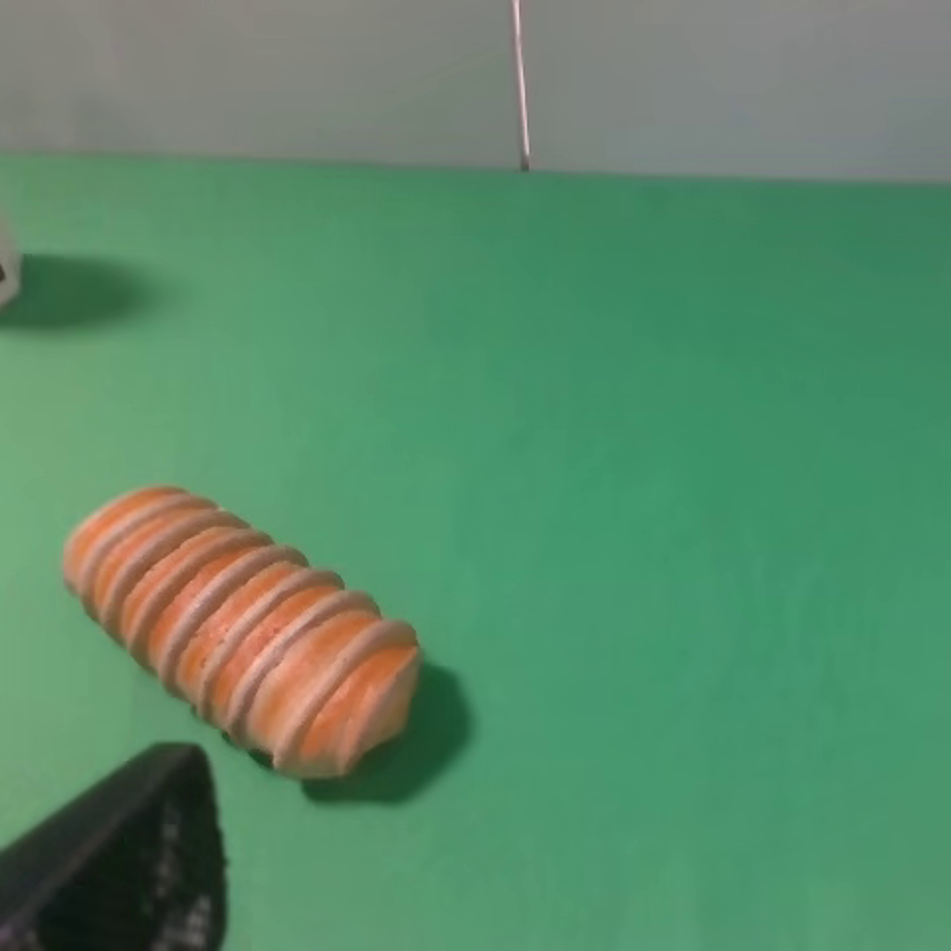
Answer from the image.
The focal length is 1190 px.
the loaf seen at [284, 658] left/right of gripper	Left
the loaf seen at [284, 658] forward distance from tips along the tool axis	23.3 cm
